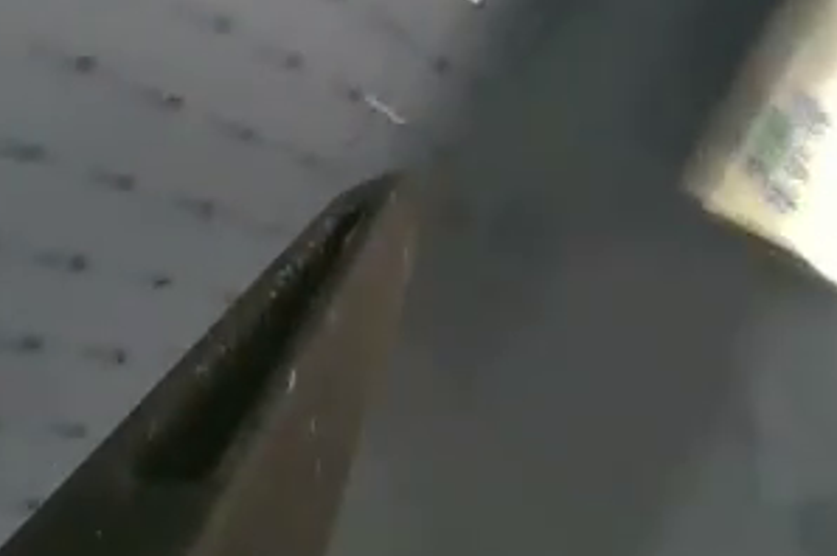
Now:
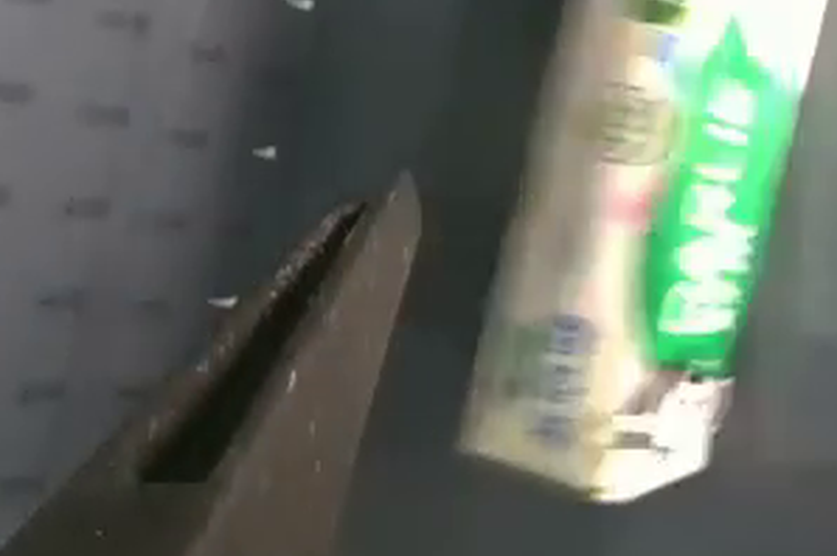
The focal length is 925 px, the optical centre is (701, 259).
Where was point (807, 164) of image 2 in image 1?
out of view
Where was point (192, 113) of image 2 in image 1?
out of view
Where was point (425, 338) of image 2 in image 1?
[652, 150]
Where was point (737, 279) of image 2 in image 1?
out of view
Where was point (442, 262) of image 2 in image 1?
[683, 93]
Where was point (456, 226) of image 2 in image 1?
[704, 66]
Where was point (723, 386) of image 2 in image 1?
out of view
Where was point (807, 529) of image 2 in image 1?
out of view
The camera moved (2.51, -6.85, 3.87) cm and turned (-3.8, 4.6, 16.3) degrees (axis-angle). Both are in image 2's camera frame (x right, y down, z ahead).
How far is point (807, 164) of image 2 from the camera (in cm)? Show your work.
Same point in image 1: out of view, so can't triangulate
Depth by eye: about 22.8 cm
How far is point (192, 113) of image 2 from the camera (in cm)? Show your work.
Same point in image 1: out of view, so can't triangulate
Depth by eye: about 25.5 cm
